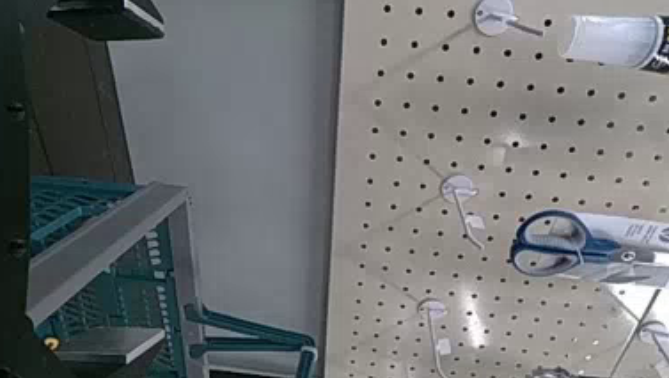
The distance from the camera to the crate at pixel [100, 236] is 235mm.
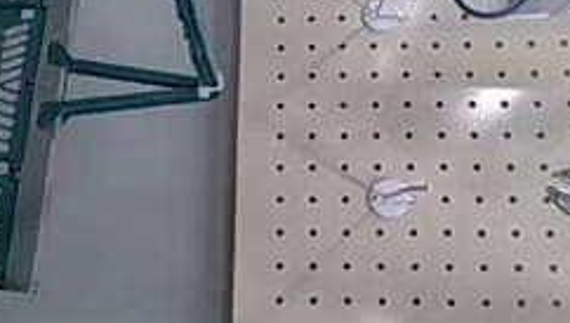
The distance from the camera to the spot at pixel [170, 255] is 475mm.
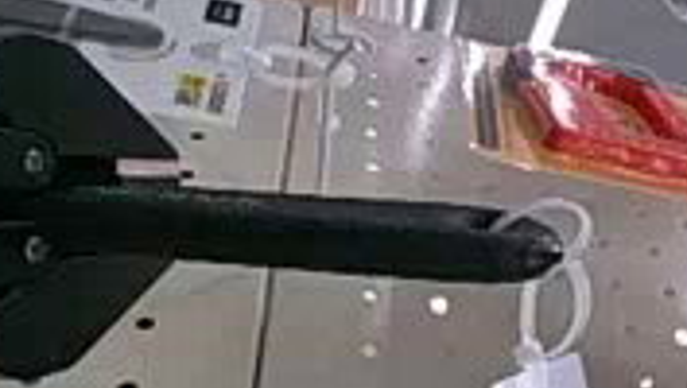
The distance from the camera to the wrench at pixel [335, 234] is 130mm.
